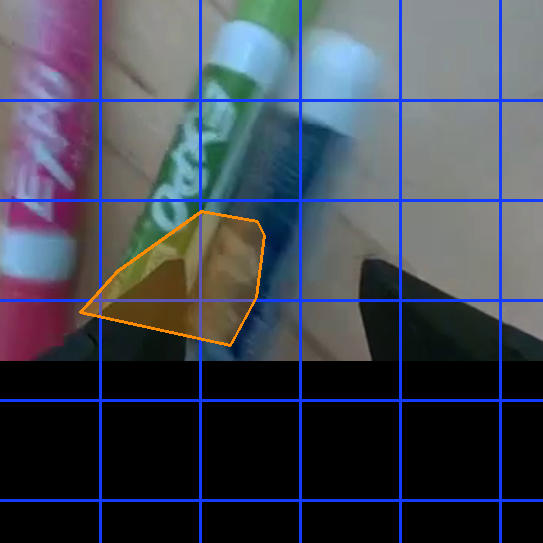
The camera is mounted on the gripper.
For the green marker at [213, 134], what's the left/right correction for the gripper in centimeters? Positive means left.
1.2
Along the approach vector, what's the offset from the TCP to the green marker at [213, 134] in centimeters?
1.2
